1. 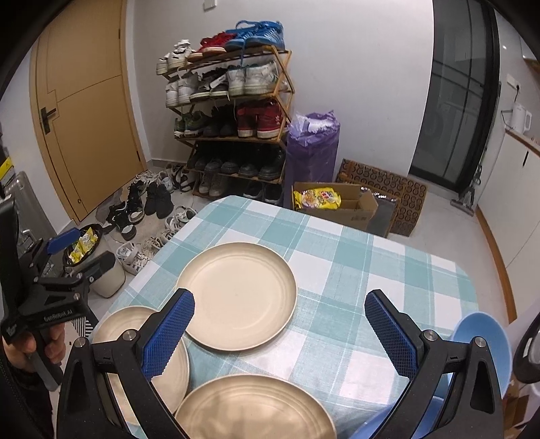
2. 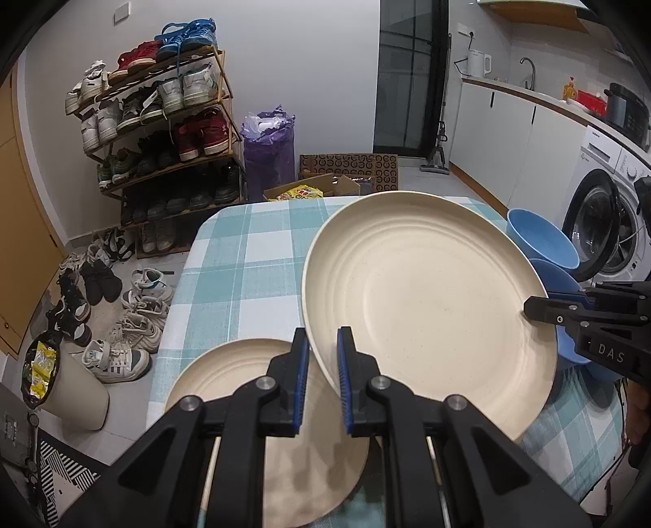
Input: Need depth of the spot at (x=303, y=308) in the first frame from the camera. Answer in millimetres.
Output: 307
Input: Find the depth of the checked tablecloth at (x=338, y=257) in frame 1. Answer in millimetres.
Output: 381
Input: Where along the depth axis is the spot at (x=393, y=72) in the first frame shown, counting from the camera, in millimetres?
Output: 608
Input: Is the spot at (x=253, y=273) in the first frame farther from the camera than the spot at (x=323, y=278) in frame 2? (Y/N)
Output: Y
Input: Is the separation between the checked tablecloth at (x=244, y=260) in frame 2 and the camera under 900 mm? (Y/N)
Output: Y
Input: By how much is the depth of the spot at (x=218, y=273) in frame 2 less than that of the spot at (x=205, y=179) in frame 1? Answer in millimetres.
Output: 914
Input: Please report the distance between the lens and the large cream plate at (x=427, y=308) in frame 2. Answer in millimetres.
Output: 155
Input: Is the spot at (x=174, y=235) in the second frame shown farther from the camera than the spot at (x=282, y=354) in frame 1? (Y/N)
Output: Y
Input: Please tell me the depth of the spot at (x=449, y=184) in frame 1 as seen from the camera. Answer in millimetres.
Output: 1322
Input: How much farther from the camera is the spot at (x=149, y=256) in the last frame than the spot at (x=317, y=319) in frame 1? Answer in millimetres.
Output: 746
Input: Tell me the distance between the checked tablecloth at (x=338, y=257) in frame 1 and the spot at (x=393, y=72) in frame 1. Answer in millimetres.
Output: 887
